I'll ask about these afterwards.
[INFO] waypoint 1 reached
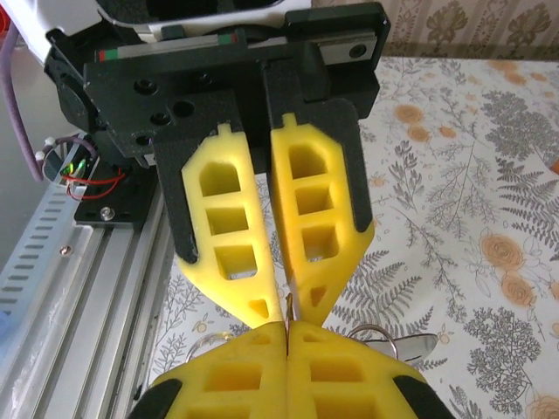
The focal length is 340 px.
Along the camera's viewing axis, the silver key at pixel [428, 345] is 27cm out.
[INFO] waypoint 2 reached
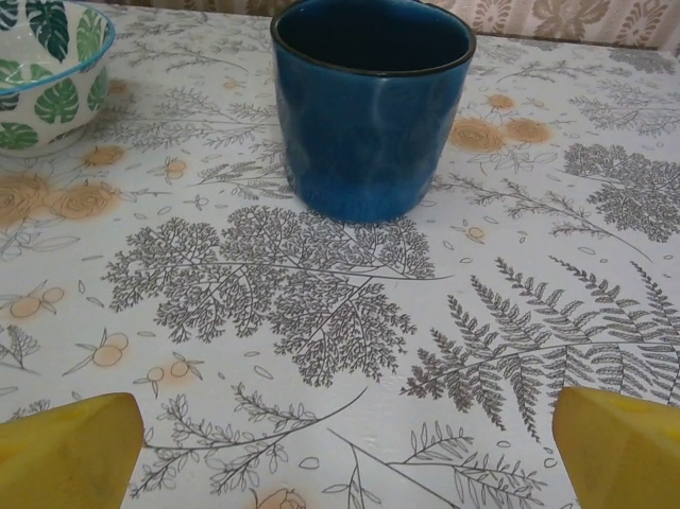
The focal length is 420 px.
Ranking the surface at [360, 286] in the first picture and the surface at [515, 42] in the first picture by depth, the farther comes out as the surface at [515, 42] in the first picture.
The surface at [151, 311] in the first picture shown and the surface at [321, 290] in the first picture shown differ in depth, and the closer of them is the surface at [321, 290] in the first picture shown.
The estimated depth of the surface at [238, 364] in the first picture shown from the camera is 7cm.
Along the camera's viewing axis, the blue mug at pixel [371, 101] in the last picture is 16cm out.
